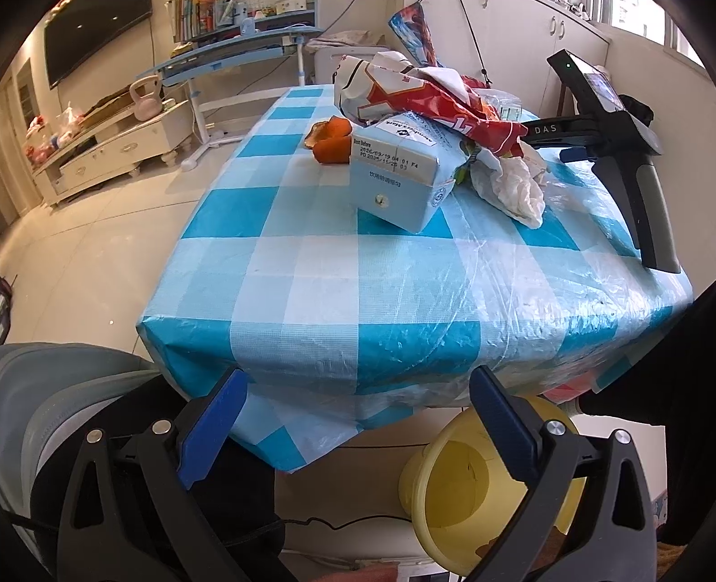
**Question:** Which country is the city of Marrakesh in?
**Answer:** Morocco

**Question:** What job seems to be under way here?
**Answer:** It looks like rubbish is being cleared off the table into a bin.

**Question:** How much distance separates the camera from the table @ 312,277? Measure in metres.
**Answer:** 0.129 m.

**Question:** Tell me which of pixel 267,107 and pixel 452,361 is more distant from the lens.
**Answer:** Pixel 267,107.

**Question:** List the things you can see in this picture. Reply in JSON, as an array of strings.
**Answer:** ["table with a checked cover", "light blue carton", "red and white crumpled wrapper", "orange peel", "crumpled white tissue", "yellow bin", "black and grey handheld device", "two gripper jaws with blue pads", "grey chair", "blue desk", "white cabinet with drawers", "pink kettle-shaped object", "wall-mounted screen", "white cupboards"]

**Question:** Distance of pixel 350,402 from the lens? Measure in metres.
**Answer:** 0.151 m.

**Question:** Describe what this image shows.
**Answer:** A gripper with blue-padded jaws faces a table with a blue and white checked cover, which holds a carton, a crumpled wrapper, peel and tissue, with a yellow bin below.

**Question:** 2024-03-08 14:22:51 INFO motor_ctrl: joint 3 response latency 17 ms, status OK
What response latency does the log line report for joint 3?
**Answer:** The log reports a response latency of 17 ms.

